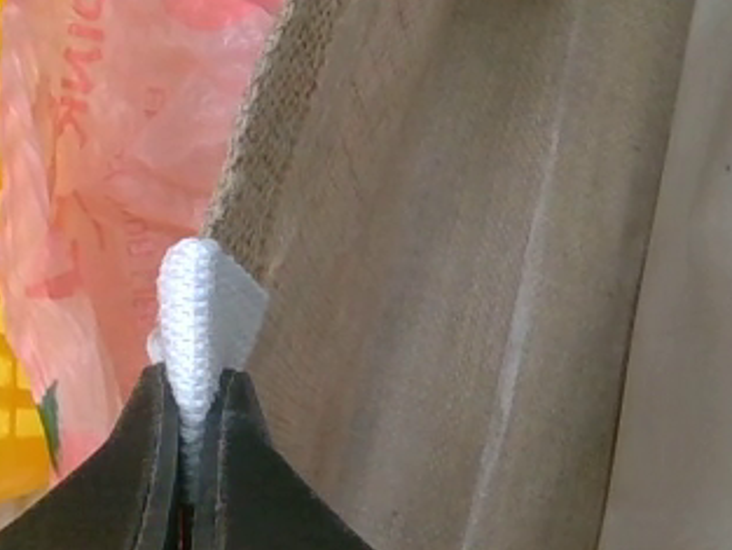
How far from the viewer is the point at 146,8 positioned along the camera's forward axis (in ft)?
0.906

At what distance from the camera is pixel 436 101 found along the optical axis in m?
0.397

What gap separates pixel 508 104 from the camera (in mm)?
396

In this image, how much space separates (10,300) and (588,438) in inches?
9.24

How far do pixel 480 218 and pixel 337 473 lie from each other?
119mm

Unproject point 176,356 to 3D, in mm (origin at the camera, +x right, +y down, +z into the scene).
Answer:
(-26, 11, 125)

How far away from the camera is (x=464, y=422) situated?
37.0cm

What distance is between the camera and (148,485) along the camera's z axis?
3.70 inches

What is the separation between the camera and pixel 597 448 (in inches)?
14.82

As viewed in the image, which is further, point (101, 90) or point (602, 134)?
point (602, 134)

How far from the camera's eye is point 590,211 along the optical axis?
39.1cm

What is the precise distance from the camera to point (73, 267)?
0.859ft

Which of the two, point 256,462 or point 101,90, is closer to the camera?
point 256,462

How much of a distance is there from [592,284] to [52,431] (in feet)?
0.754

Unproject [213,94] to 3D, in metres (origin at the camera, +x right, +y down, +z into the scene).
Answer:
(-0.048, -0.056, 0.284)

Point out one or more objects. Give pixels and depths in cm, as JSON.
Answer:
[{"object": "pink plastic bag", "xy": [108, 99], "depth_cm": 27.0}]

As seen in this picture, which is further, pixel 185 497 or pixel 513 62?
pixel 513 62

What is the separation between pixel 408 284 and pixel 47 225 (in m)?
0.163
